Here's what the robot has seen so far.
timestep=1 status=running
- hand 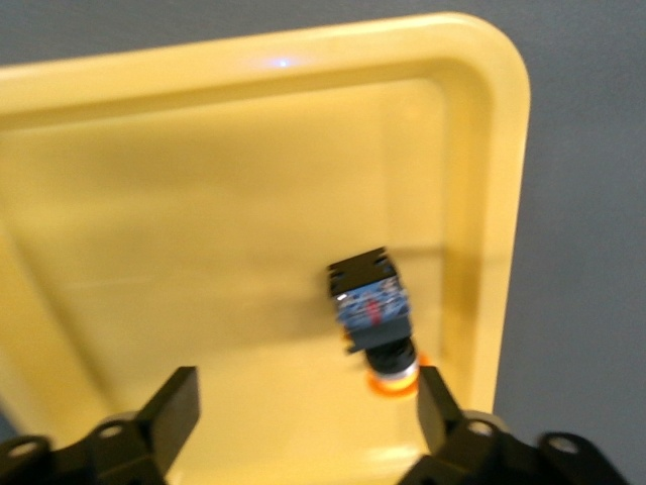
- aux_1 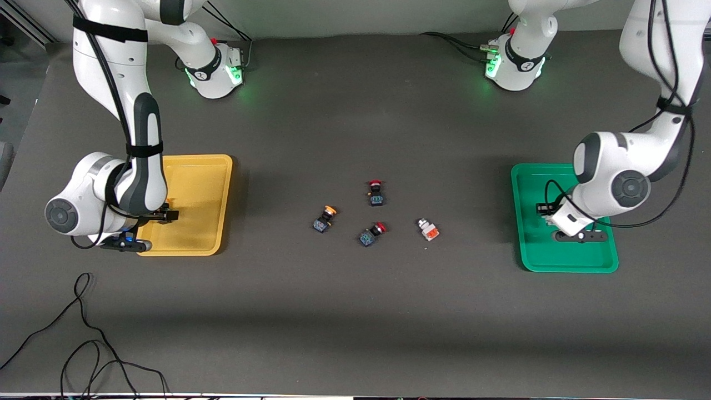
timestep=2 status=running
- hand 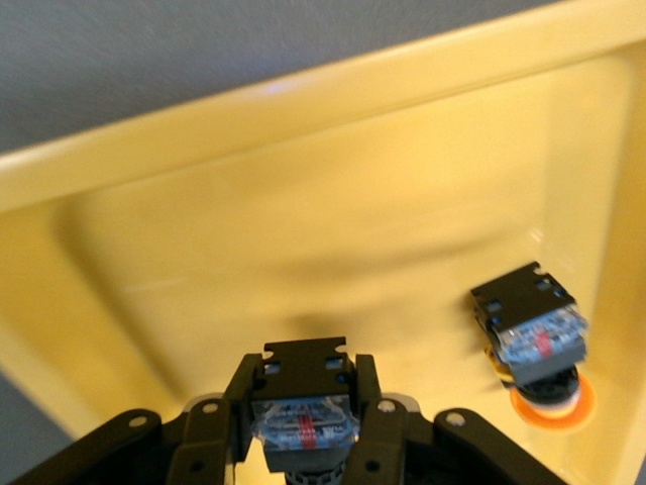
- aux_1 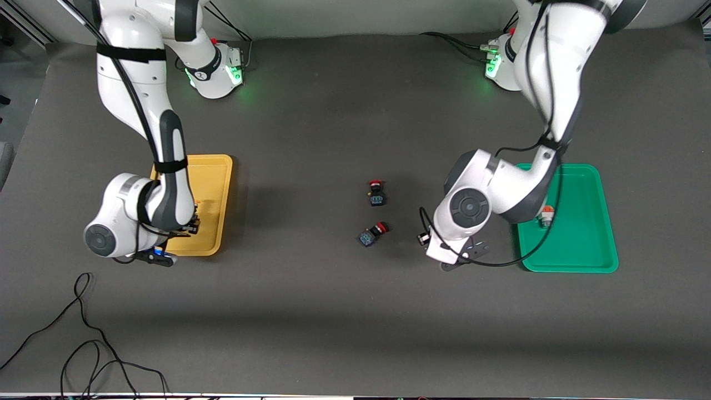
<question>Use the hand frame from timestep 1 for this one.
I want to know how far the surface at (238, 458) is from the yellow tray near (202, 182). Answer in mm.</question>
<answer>About 210 mm, straight-line.</answer>
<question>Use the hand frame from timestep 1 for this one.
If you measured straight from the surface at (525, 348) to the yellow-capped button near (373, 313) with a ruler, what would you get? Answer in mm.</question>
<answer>I get 128 mm.</answer>
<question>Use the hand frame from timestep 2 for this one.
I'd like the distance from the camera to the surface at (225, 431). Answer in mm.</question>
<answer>106 mm from the camera.</answer>
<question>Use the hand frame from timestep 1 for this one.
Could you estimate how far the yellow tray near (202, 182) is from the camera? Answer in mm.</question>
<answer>That's 186 mm.</answer>
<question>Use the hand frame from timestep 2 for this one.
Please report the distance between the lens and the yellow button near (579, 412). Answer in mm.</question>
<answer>I'd say 186 mm.</answer>
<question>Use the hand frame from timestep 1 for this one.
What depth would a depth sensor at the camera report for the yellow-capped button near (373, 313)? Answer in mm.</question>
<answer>Around 193 mm.</answer>
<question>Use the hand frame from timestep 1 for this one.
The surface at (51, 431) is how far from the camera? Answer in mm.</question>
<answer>Roughly 219 mm from the viewpoint.</answer>
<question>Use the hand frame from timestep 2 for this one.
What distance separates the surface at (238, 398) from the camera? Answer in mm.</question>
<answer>That's 126 mm.</answer>
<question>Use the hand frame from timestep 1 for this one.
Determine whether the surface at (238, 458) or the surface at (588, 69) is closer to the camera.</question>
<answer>The surface at (588, 69) sits closer.</answer>
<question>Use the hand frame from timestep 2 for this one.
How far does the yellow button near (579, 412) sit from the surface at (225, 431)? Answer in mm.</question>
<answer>Approximately 172 mm.</answer>
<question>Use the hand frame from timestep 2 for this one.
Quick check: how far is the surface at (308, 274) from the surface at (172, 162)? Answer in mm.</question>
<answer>approx 76 mm</answer>
